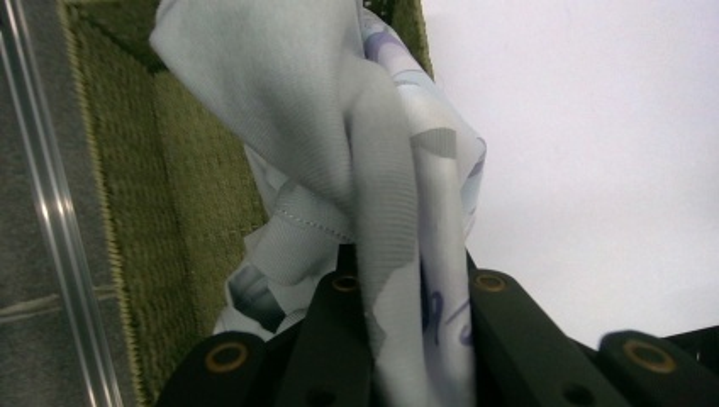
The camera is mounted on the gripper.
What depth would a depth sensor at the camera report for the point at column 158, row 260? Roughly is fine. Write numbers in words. Thirty-two centimetres.
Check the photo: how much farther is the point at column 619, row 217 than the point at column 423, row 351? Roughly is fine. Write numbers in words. Thirty-three centimetres.
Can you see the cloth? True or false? True.
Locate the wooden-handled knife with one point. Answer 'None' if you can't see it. None
